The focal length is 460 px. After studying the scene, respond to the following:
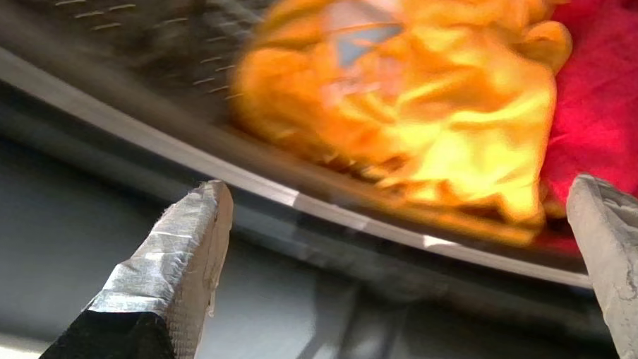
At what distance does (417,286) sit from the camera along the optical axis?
0.707 ft

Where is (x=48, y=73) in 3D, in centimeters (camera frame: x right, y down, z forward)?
(-11.3, -4.4, 20.5)

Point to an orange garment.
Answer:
(418,94)

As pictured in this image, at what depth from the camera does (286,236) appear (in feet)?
0.75

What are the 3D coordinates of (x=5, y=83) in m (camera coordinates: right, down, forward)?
(-0.128, -0.039, 0.203)

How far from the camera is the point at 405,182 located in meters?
0.24

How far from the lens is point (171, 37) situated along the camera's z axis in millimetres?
264

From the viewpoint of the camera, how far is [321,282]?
227 millimetres

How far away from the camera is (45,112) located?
21.0 centimetres

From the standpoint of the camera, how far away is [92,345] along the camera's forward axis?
0.07 m

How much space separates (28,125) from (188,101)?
0.08 m

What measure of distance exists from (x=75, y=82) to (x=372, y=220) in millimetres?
146

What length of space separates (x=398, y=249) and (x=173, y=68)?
0.514ft

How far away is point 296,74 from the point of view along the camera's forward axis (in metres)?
0.27

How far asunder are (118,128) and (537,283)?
204 mm
